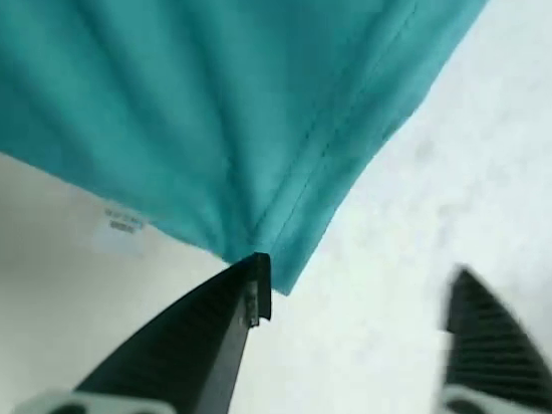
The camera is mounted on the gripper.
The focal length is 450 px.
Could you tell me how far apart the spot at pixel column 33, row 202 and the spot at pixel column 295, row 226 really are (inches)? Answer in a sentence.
The distance from the spot at pixel column 33, row 202 to the spot at pixel column 295, row 226 is 3.7 inches.
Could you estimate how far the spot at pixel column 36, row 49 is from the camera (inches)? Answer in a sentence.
From the lens, the spot at pixel column 36, row 49 is about 5.5 inches away.
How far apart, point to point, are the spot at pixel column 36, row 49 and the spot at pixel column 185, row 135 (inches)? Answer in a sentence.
A straight line from the spot at pixel column 36, row 49 to the spot at pixel column 185, row 135 would be 2.0 inches long.
